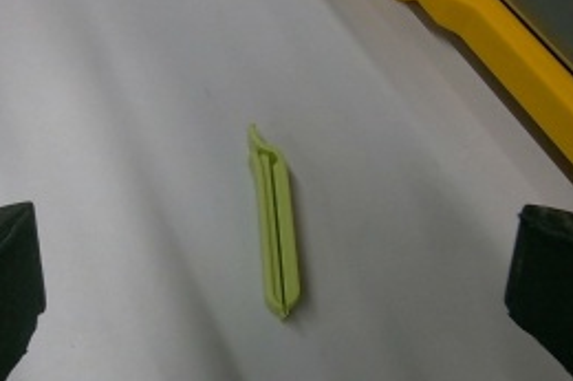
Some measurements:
Estimate the slim green clip's real width, not how big it looks in the image. (Unit: centimetres)
Answer:
Approx. 1.2 centimeters
Tell me how long the slim green clip is, end to end. (Unit: centimetres)
Answer:
Approx. 5.8 centimeters
How far does the camera sit from the slim green clip (centimetres)?
Answer:
Approx. 15.4 centimeters
